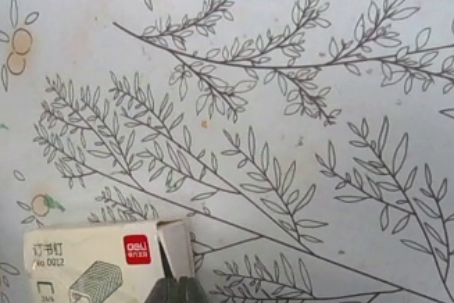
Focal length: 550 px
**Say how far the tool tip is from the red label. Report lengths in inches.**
I estimate 0.7 inches.

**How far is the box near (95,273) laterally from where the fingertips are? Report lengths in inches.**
Should be 1.0 inches to the left.

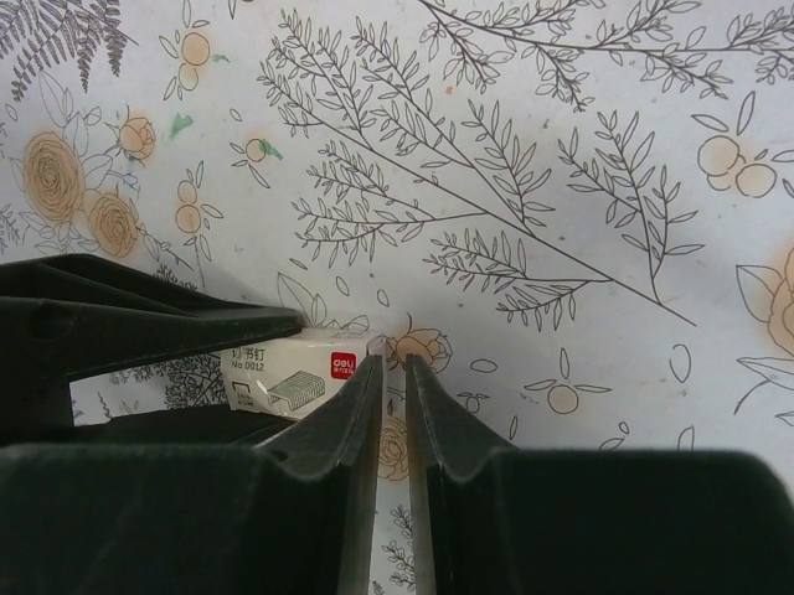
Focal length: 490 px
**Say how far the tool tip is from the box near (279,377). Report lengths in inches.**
I estimate 1.6 inches.

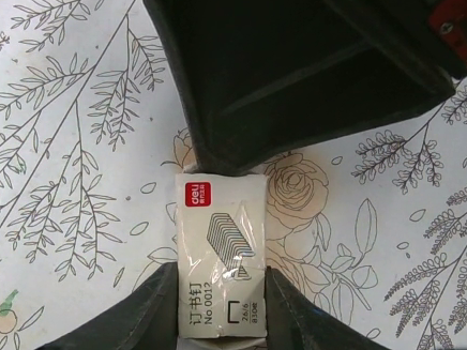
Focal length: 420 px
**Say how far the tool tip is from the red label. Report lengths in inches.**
I estimate 1.3 inches.

